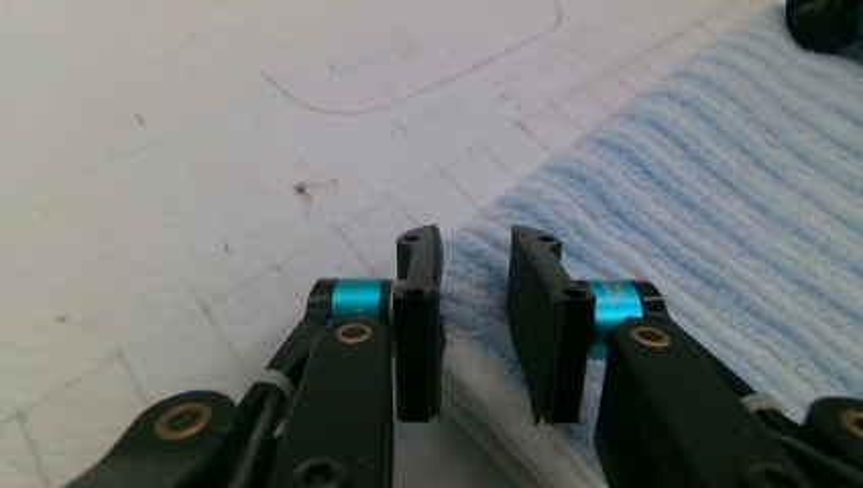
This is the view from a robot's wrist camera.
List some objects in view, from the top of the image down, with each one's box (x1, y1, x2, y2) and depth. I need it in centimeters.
blue striped towel: [442, 8, 863, 486], 15.7 cm
black plastic object: [391, 226, 444, 421], 8.7 cm
black plastic object: [507, 226, 596, 423], 9.0 cm
black plastic object: [594, 319, 814, 488], 6.3 cm
black plastic object: [267, 319, 393, 488], 6.0 cm
black plastic object: [69, 390, 236, 488], 6.1 cm

